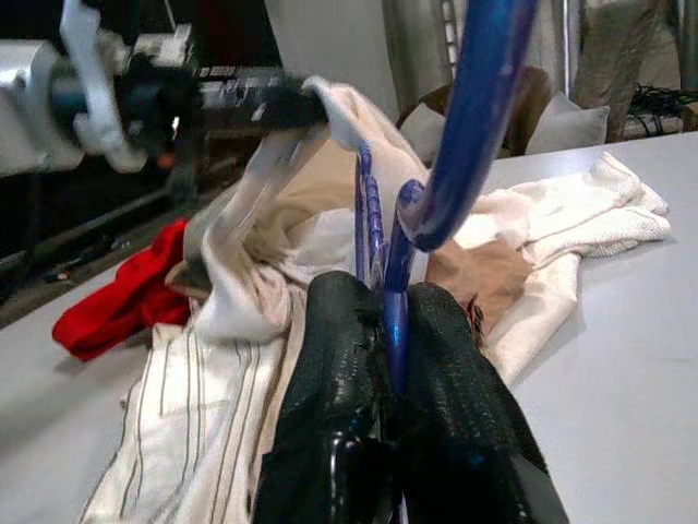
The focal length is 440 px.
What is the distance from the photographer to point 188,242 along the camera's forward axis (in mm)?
359

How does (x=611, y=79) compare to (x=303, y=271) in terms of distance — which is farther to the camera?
(x=611, y=79)

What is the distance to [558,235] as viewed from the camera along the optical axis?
0.341m

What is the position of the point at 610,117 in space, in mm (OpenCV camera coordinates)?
(687, -381, 1148)

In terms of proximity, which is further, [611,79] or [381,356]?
[611,79]

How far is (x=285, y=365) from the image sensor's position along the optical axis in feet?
0.873

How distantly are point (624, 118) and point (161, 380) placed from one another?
1.299 meters

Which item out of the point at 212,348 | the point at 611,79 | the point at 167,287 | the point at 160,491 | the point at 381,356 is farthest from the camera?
the point at 611,79

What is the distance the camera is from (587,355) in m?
0.251

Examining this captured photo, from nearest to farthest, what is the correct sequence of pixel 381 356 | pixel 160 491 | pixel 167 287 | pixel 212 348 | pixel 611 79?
pixel 381 356
pixel 160 491
pixel 212 348
pixel 167 287
pixel 611 79

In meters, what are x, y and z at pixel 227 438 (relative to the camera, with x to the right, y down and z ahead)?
(-0.062, 0.089, 0.220)

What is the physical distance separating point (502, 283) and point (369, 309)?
23.1 centimetres

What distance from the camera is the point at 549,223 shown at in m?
0.360

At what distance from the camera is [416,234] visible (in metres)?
0.062

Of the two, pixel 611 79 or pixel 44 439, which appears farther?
pixel 611 79

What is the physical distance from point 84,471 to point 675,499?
1.037 ft

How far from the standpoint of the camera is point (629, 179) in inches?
16.08

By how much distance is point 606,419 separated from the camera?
0.211 metres

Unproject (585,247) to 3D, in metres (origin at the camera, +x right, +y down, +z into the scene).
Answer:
(0.180, -0.011, 0.335)

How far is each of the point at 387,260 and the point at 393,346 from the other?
0.019 metres

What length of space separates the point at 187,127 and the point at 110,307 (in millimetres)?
272

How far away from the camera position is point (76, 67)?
217mm

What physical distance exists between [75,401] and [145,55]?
27.4 centimetres
